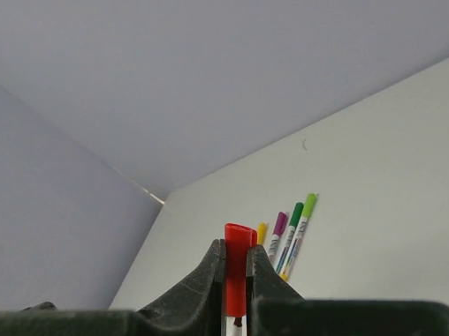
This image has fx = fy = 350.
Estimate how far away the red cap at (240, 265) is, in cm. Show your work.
Real size ≈ 3.9 cm
Endpoints: (240, 226), (240, 317)
Apparent size = 317 - 226 = 91 px
Distance from the camera = focal length * real size / apparent size = 350 * 3.9 / 91 = 15.0 cm
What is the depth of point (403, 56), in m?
0.52
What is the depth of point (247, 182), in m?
0.69
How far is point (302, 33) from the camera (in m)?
0.53
